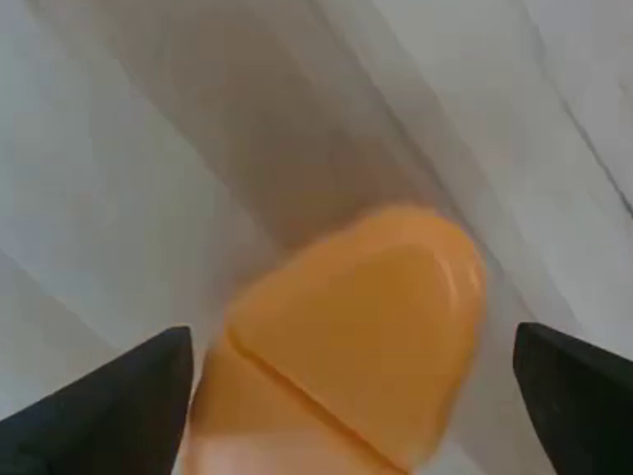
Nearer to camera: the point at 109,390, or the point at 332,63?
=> the point at 109,390
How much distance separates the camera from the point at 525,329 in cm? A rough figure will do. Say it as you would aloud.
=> ten centimetres
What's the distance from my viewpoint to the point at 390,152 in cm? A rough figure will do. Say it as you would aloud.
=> eleven centimetres
